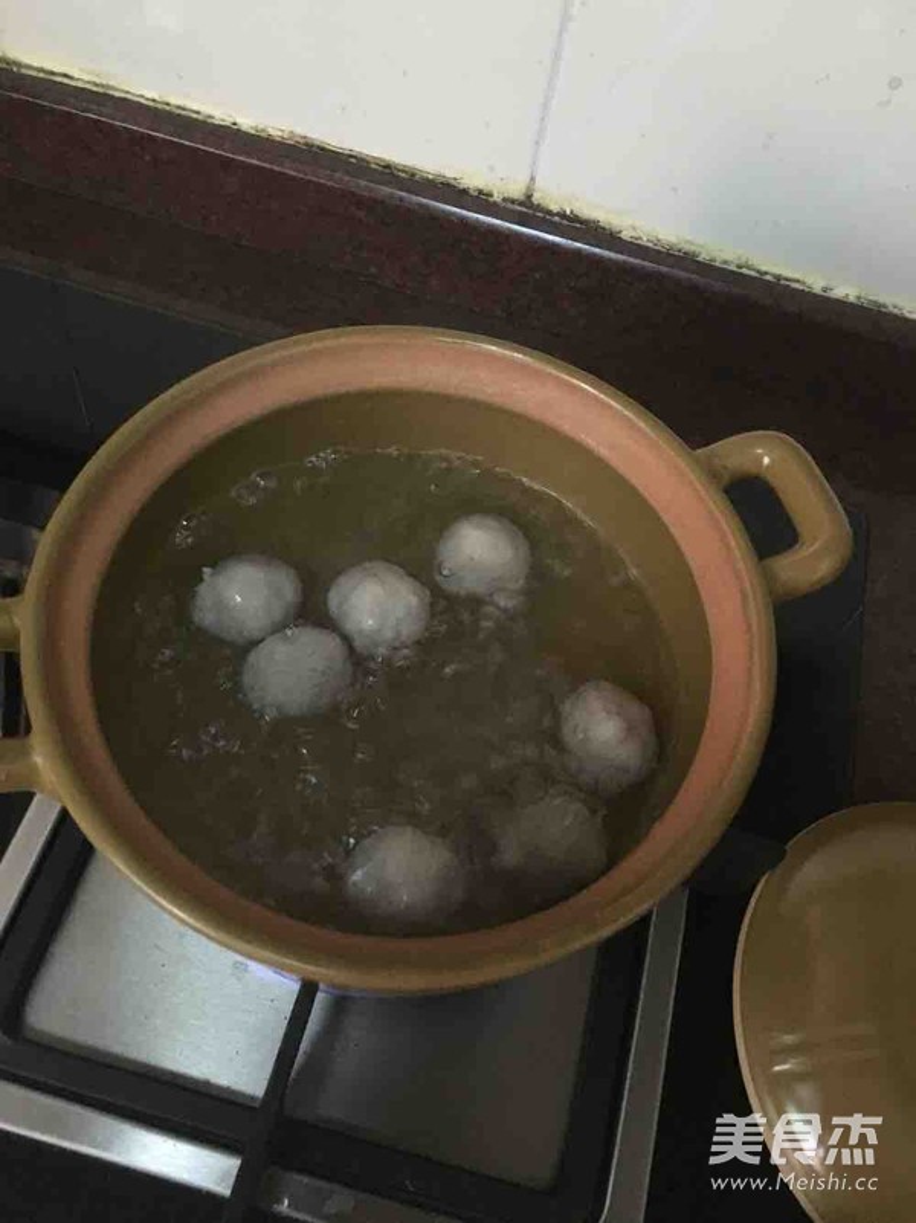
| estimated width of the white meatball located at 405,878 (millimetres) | 37 |
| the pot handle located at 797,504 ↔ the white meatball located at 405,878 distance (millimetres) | 174 |
